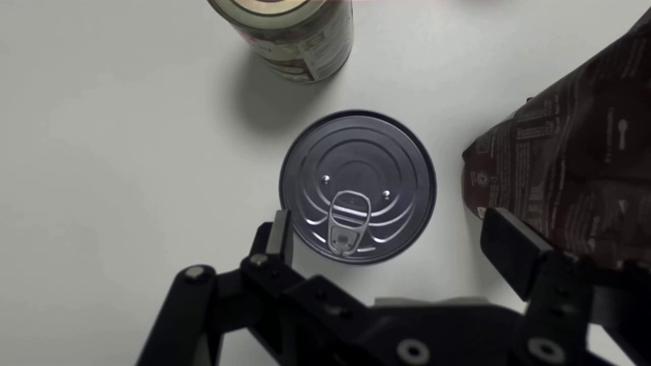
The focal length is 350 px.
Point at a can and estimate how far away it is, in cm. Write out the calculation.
Pixel: (358, 163)
Endpoints: (323, 118), (394, 256)
Size in the image = sqrt((394 - 323)**2 + (256 - 118)**2) = 155 px
Actual size ~ 7.4 cm
Distance = focal length * actual size / size in the image = 350 * 7.4 / 155 = 16.7 cm
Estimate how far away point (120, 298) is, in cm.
29.7
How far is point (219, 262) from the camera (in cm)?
28.4
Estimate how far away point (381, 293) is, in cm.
27.0
